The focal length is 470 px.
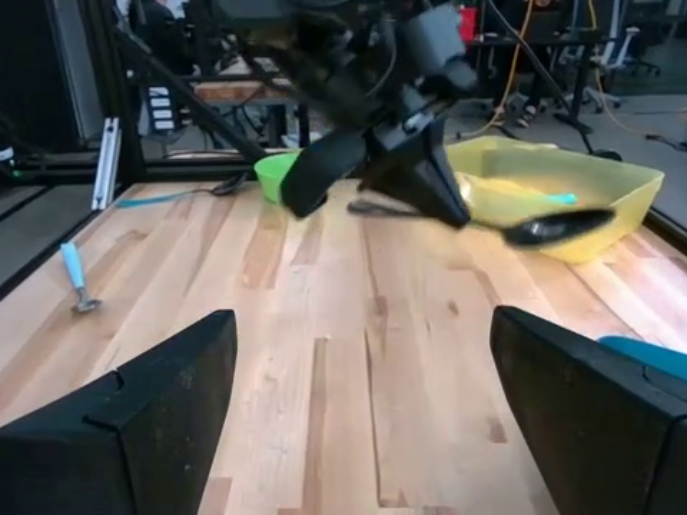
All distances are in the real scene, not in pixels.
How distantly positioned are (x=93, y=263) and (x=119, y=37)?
0.359m

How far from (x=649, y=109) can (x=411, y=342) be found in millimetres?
5091

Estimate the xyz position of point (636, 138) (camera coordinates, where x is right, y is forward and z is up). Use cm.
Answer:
(238.3, 382.9, 97.3)

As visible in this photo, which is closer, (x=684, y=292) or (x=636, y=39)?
(x=684, y=292)

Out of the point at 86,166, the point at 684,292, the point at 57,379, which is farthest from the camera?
the point at 86,166

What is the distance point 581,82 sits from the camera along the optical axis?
154.71 inches

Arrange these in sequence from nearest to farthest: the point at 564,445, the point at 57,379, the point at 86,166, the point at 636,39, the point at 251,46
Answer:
the point at 564,445, the point at 251,46, the point at 57,379, the point at 86,166, the point at 636,39

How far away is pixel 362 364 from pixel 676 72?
18.293 feet

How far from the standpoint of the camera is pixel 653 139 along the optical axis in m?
3.787

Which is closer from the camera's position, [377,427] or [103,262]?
[377,427]

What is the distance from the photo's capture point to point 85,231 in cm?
59.8

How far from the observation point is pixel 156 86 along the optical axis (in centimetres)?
69.6

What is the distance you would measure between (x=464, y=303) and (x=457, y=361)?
0.084 m

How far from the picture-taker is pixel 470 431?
31.6 cm

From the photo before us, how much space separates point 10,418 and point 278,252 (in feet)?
0.973

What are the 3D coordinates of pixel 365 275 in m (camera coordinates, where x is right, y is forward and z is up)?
(0.023, 0.492, -0.019)

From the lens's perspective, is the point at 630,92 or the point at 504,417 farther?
the point at 630,92

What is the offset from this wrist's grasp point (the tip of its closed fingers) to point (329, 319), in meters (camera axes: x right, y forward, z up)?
(-0.020, 0.317, -0.039)

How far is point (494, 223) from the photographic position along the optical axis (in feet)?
1.842

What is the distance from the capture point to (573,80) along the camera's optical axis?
424.5 centimetres

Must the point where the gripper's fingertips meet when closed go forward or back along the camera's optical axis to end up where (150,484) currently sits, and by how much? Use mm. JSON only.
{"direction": "back", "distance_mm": 43}

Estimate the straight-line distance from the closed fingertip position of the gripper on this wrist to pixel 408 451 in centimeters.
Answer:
22.3

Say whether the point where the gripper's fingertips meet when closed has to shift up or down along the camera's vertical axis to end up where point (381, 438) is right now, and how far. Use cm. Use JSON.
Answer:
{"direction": "down", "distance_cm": 10.3}

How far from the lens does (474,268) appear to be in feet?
1.657

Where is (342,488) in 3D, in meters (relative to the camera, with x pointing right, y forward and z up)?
(-0.001, 0.279, -0.139)

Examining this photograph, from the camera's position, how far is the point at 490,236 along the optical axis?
571mm

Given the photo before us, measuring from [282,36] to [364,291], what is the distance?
0.260 m
